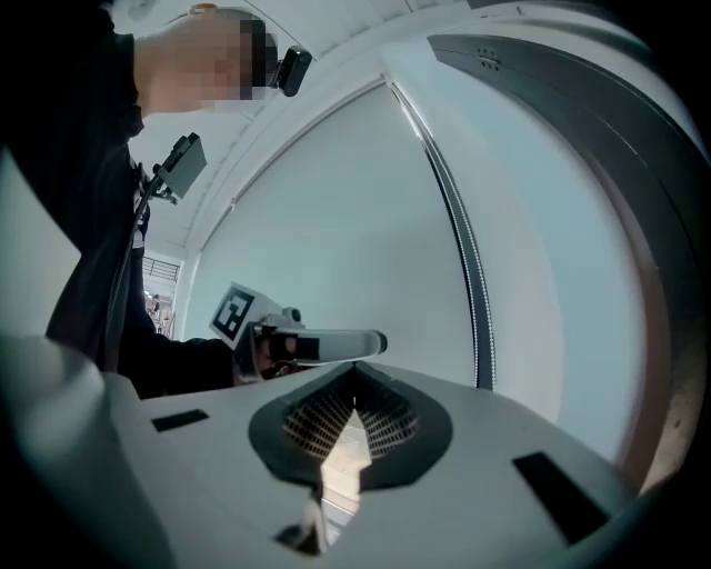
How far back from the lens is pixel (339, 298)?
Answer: ~50.3 cm
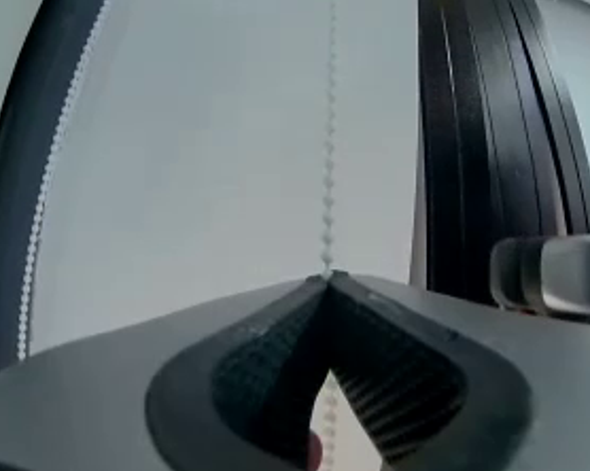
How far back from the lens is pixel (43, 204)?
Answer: ~19.2 cm
